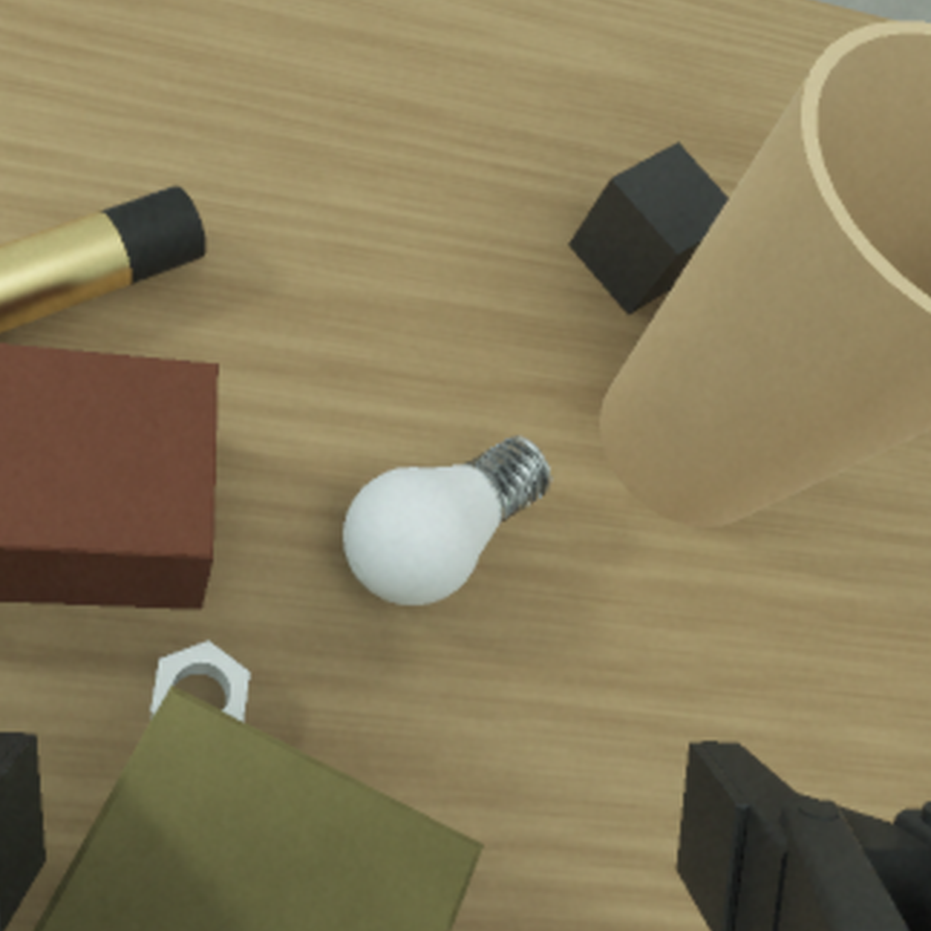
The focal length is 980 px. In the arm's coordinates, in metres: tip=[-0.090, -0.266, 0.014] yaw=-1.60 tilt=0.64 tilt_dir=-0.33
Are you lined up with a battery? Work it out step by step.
Battery: pixel (64, 266)
Spot straight below the gripper: (345, 810)
Error right in the image ≈ -0.061 m
Error up in the image ≈ 0.126 m
Image right, in the arm's axes = (cos(yaw), sin(yaw)) = (cos(-1.60), sin(-1.60)) = (-0.029, -1.000)
Image up, in the arm's axes = (-sin(yaw), cos(yaw)) = (1.000, -0.029)
Move = error right · image right + error up · image up = -0.061 · (-0.029, -1.000) + 0.126 · (1.000, -0.029) = (0.128, 0.057) m
Goal = tip + move = (-0.090, -0.266) + (0.128, 0.057) = (0.038, -0.209) m
Distance to move = √(0.128² + 0.057²) = 0.140 m
Lined up (within 0.02 m)? 0.140 ≥ 0.02, so no
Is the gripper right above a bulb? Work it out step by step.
Bulb: pixel (439, 520)
Spot straight below the gripper: (345, 810)
Error right in the image ≈ 0.025 m
Error up in the image ≈ 0.065 m
Image right, in the arm's axes = (cos(yaw), sin(yaw)) = (cos(-1.60), sin(-1.60)) = (-0.029, -1.000)
Image up, in the arm's axes = (-sin(yaw), cos(yaw)) = (1.000, -0.029)
Move = error right · image right + error up · image up = 0.025 · (-0.029, -1.000) + 0.065 · (1.000, -0.029) = (0.064, -0.027) m
Goal = tip + move = (-0.090, -0.266) + (0.064, -0.027) = (-0.026, -0.293) m
Distance to move = √(0.064² + (-0.027)²) = 0.069 m
Lined up (within 0.02 m)? 0.069 ≥ 0.02, so no
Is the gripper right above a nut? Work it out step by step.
Nut: pixel (208, 667)
Spot straight below the gripper: (345, 810)
Error right in the image ≈ -0.020 m
Error up in the image ≈ 0.035 m
Image right, in the arm's axes = (cos(yaw), sin(yaw)) = (cos(-1.60), sin(-1.60)) = (-0.029, -1.000)
Image up, in the arm's axes = (-sin(yaw), cos(yaw)) = (1.000, -0.029)
Move = error right · image right + error up · image up = -0.020 · (-0.029, -1.000) + 0.035 · (1.000, -0.029) = (0.036, 0.019) m
Goal = tip + move = (-0.090, -0.266) + (0.036, 0.019) = (-0.054, -0.247) m
Distance to move = √(0.036² + 0.019²) = 0.041 m
Lined up (within 0.02 m)? 0.041 ≥ 0.02, so no
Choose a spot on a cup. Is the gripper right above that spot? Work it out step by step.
Cup: pixel (834, 324)
Spot straight below the gripper: (345, 810)
Error right in the image ≈ 0.082 m
Error up in the image ≈ 0.085 m
Image right, in the arm's axes = (cos(yaw), sin(yaw)) = (cos(-1.60), sin(-1.60)) = (-0.029, -1.000)
Image up, in the arm's axes = (-sin(yaw), cos(yaw)) = (1.000, -0.029)
Move = error right · image right + error up · image up = 0.082 · (-0.029, -1.000) + 0.085 · (1.000, -0.029) = (0.083, -0.084) m
Goal = tip + move = (-0.090, -0.266) + (0.083, -0.084) = (-0.007, -0.350) m
Distance to move = √(0.083² + (-0.084)²) = 0.118 m
Lined up (within 0.02 m)? 0.118 ≥ 0.02, so no
